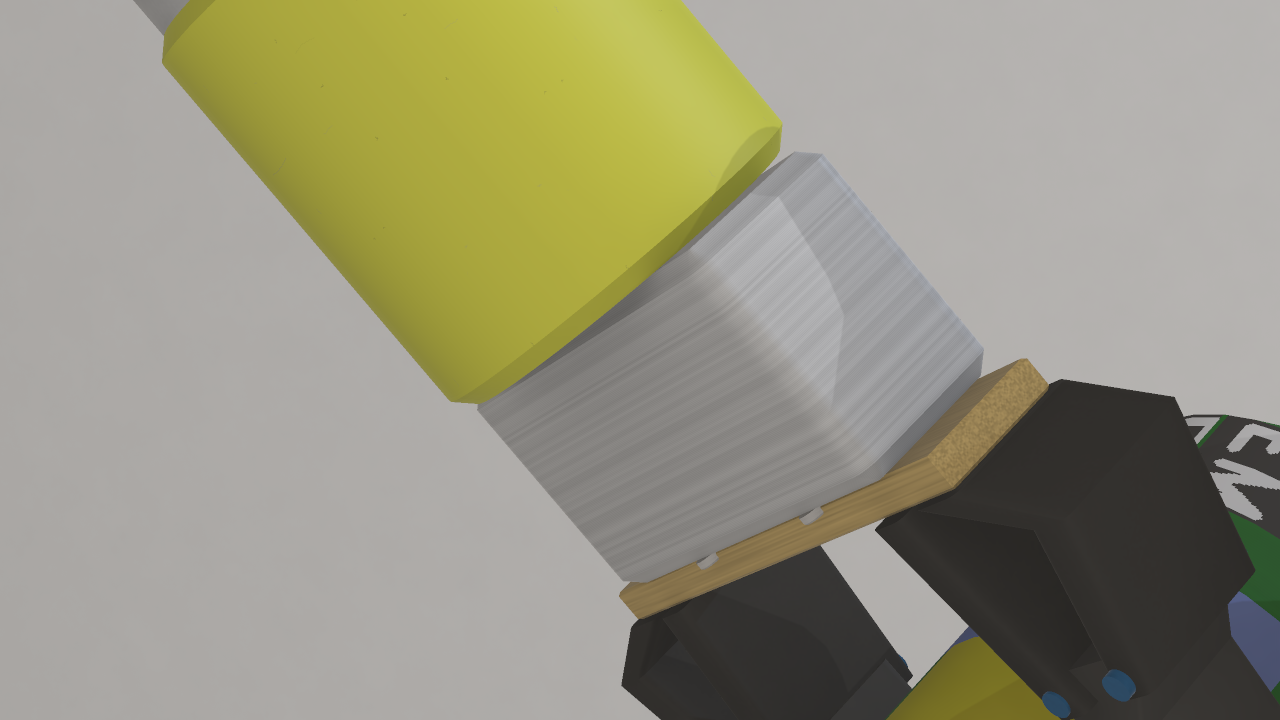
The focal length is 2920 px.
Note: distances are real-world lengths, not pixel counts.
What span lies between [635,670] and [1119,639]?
0.123m

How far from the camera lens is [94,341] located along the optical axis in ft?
11.575

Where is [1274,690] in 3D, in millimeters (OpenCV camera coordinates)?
(95, 49, 437)

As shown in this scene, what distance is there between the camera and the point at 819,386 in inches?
16.07

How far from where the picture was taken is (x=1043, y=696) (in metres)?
0.414

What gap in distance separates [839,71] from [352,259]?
9.035ft

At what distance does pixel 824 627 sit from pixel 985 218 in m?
2.661

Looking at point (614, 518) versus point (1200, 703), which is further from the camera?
point (614, 518)

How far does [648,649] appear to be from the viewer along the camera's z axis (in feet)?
1.611

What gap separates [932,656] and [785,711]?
9.023 ft

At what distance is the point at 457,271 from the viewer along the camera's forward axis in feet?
1.373

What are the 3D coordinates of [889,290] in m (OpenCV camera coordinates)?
(0.036, -0.010, 0.417)

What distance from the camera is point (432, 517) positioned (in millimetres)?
3396

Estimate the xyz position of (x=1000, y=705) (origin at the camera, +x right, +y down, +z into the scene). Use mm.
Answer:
(54, 51, 435)

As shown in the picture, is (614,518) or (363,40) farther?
(614,518)

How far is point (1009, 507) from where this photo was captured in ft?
1.290

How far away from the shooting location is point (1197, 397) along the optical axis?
120.54 inches

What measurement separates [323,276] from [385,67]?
3015 millimetres

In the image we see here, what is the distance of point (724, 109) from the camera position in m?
0.426

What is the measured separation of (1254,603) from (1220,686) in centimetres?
2.8
